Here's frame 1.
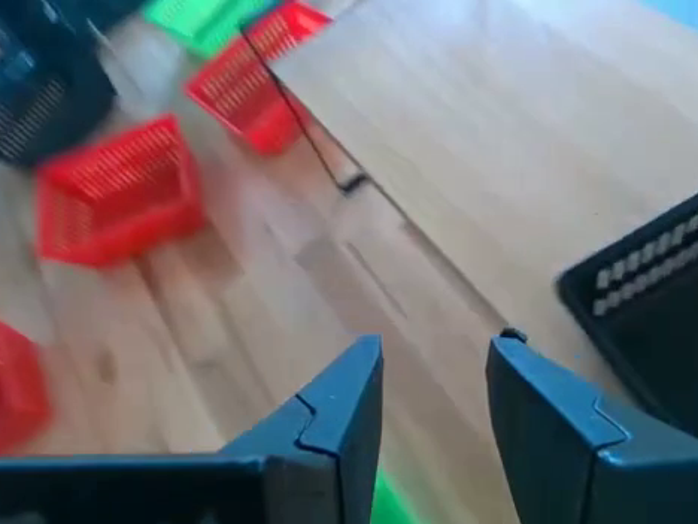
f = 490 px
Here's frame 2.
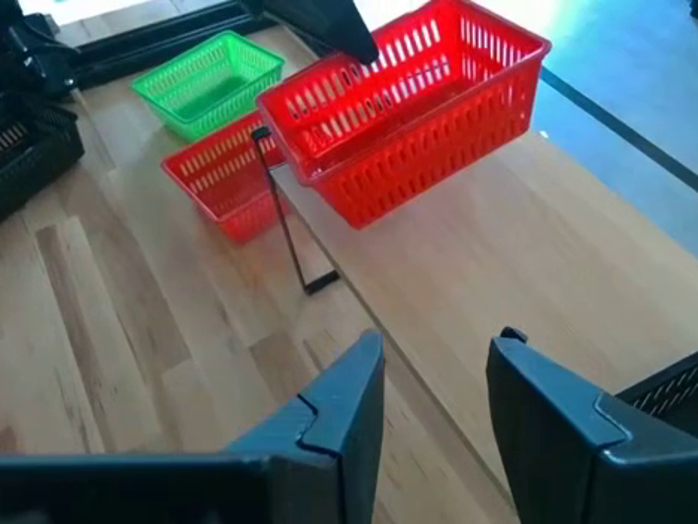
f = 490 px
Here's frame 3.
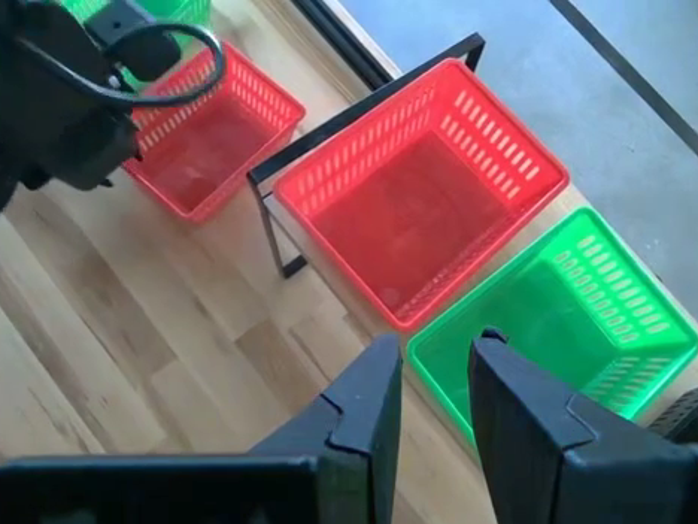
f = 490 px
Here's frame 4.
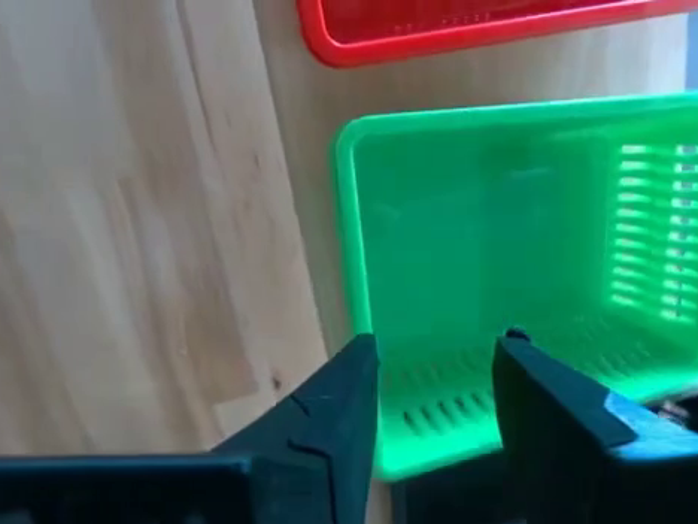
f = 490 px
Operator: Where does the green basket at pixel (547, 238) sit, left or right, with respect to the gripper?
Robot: Right.
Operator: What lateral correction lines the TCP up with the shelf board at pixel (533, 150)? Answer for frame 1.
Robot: Right by 2.7 inches.
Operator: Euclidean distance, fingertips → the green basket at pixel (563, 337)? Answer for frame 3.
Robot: ~10.1 inches.
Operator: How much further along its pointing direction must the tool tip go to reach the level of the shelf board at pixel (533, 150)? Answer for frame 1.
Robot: ~7.1 inches.
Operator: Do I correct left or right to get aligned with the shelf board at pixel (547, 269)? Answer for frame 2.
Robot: Right.
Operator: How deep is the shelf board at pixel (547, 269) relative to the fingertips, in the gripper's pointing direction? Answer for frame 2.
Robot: ~7.7 inches.
